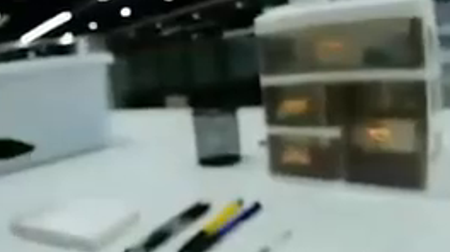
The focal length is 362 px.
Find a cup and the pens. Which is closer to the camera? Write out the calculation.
Cup: at (217, 136), depth: about 60.7 cm
Pens: at (208, 227), depth: about 36.4 cm
Comparison: 36.4 < 60.7
Answer: pens
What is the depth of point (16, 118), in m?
0.744
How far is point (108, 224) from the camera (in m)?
0.373
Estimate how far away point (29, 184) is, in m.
0.630
